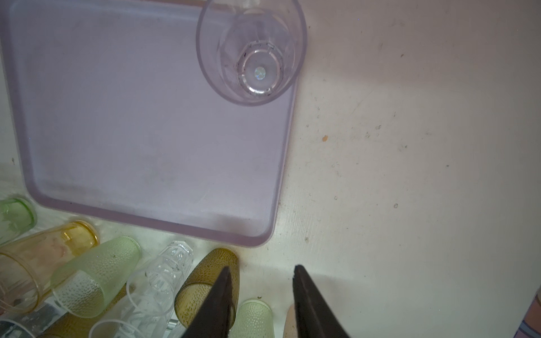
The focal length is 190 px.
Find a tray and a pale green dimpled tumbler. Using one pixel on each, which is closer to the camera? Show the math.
Tray: pixel (139, 150), depth ≈ 26.7 cm
Pale green dimpled tumbler: pixel (102, 271), depth ≈ 23.6 cm
Compare the depths: 23.6 < 26.7
Answer: pale green dimpled tumbler
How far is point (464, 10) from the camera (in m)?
0.201
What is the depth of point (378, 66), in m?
0.219
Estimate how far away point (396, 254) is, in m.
0.268
